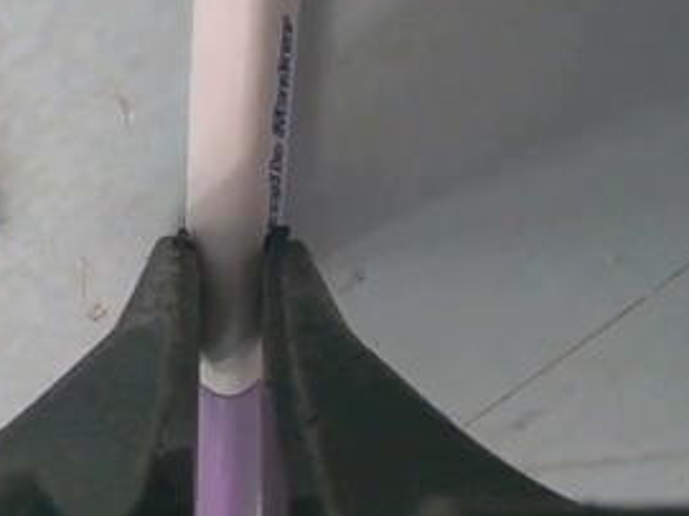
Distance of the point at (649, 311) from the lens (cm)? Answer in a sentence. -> The point at (649, 311) sits 17.0 cm from the camera.
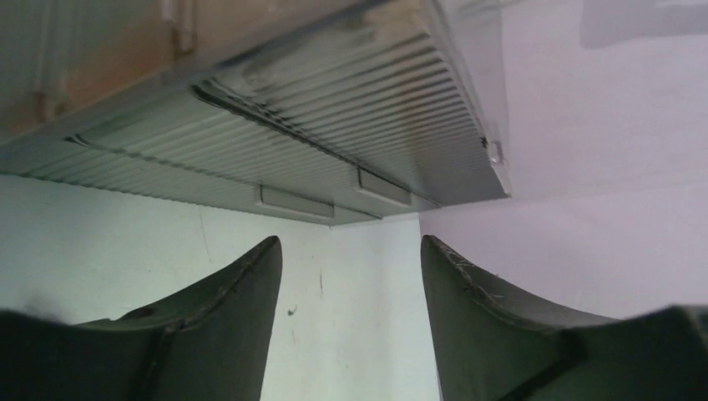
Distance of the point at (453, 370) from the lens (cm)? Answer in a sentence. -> The point at (453, 370) sits 10.4 cm from the camera.
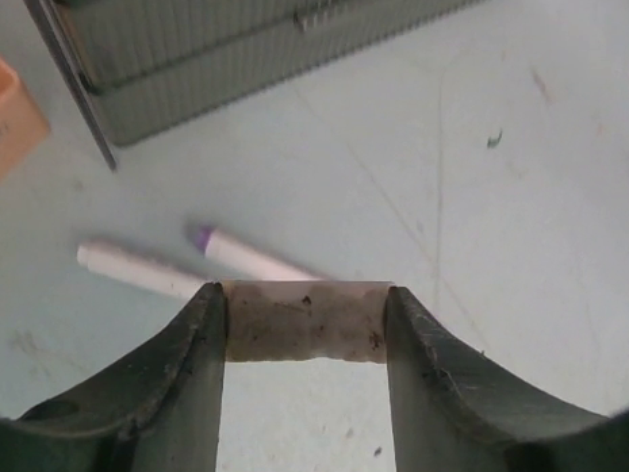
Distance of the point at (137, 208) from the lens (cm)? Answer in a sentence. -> The point at (137, 208) sits 26.0 cm from the camera.
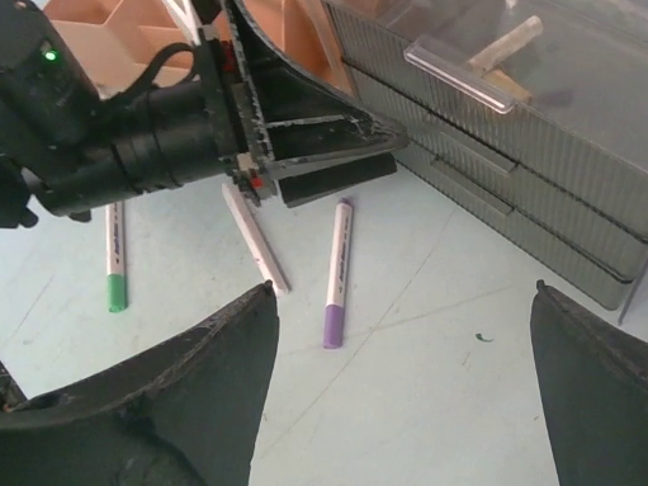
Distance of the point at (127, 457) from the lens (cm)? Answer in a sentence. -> The point at (127, 457) sits 7.3 cm from the camera.
